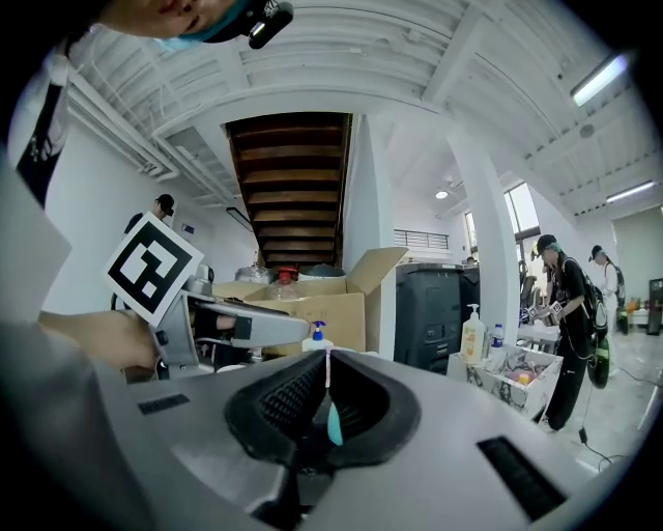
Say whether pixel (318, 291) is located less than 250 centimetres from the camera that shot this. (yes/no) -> yes
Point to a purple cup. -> not found
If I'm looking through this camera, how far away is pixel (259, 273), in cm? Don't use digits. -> one hundred sixty-three centimetres
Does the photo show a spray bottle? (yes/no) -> yes
